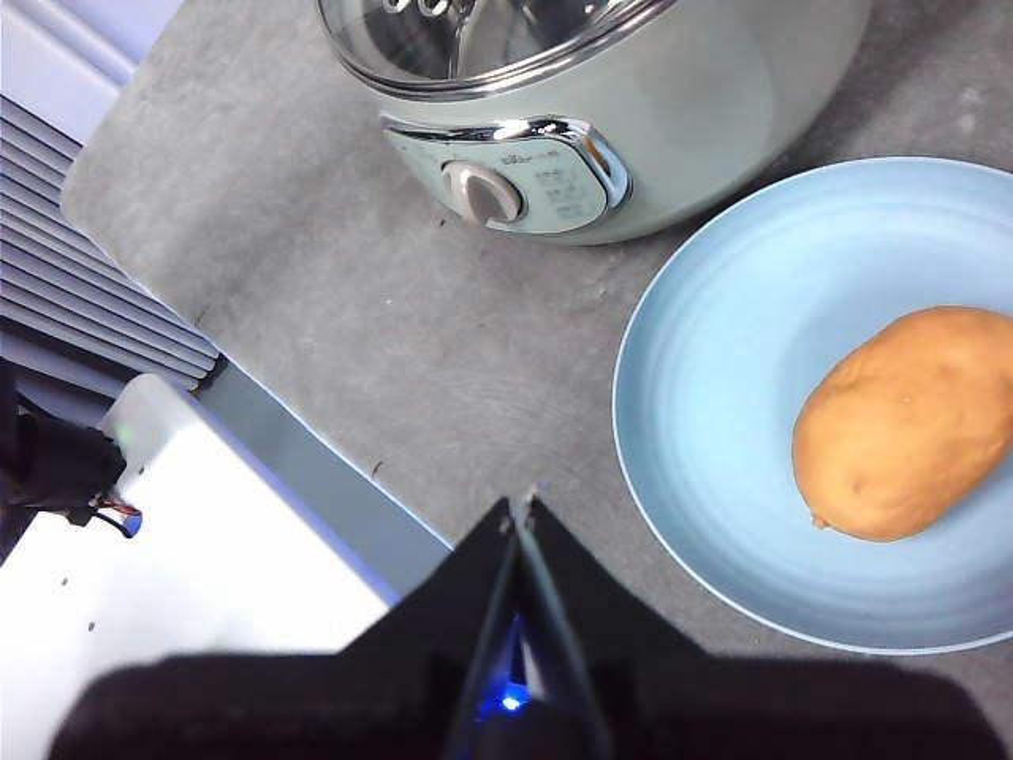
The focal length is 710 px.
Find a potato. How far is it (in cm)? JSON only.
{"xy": [906, 426], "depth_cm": 23.6}
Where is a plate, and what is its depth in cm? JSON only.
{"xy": [839, 249], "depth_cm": 31.9}
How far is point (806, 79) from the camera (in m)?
0.301
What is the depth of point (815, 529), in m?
0.286
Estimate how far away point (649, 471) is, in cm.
31.8
